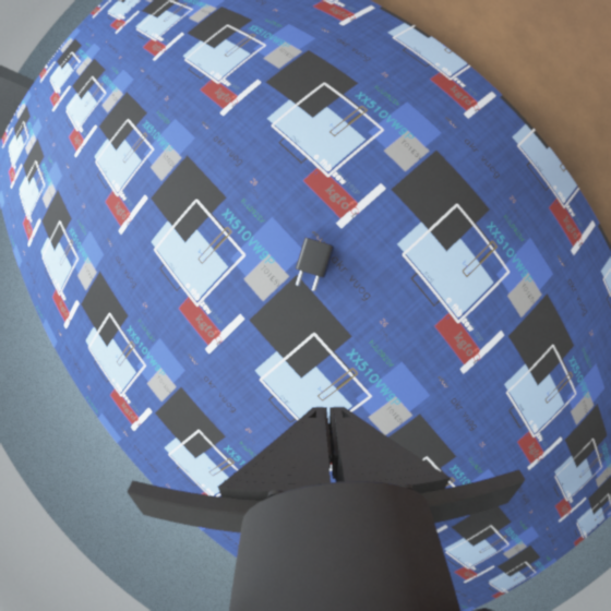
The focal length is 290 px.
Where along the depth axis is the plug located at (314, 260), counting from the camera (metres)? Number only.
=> 0.306
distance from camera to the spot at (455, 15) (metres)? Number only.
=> 0.289
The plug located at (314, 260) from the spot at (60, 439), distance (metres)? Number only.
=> 2.637
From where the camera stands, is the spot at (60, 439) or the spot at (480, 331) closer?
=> spot at (480, 331)
